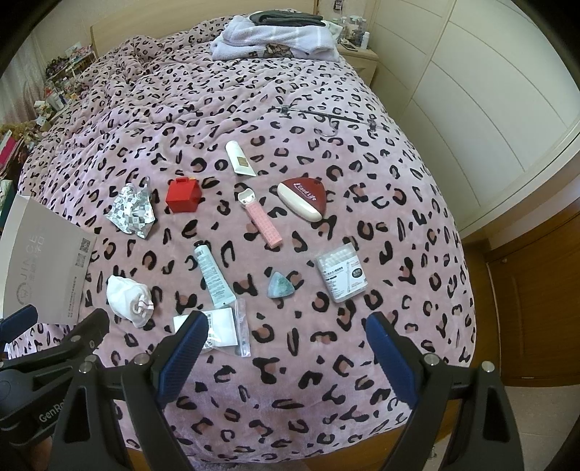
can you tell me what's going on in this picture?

a gripper is hovering over a bed with a pink leopard print cover that has a bunch of small items scattered on it.

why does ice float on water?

ice is less dense than liquid water because water expands when it freezes.

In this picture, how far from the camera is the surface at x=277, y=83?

541 millimetres

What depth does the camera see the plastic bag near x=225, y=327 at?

307 millimetres

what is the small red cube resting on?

a leopard print bed cover

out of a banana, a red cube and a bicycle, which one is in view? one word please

cube

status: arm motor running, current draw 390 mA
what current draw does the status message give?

390 mA

